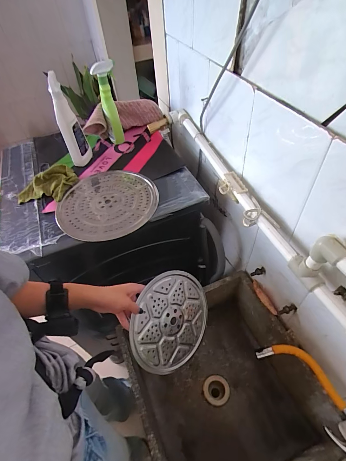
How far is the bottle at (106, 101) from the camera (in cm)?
80.4
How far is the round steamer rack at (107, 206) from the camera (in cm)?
71.3
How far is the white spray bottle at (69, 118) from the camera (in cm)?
72.8
